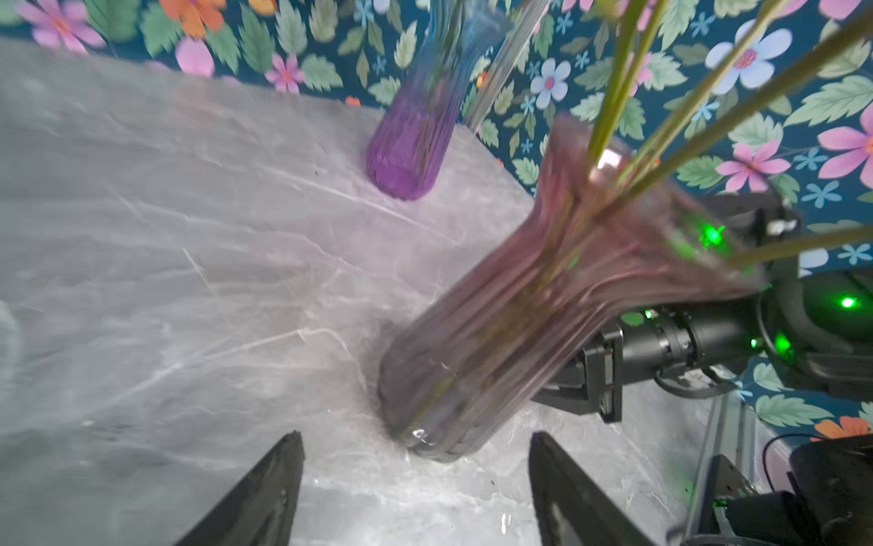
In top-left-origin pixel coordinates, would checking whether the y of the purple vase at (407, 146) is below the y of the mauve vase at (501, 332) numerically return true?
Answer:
yes
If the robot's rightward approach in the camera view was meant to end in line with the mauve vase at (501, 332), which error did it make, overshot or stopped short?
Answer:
stopped short
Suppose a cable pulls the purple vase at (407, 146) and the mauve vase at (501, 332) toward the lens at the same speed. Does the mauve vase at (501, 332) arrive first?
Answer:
yes
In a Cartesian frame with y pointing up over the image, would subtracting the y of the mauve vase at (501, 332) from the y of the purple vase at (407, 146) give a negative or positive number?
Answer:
positive
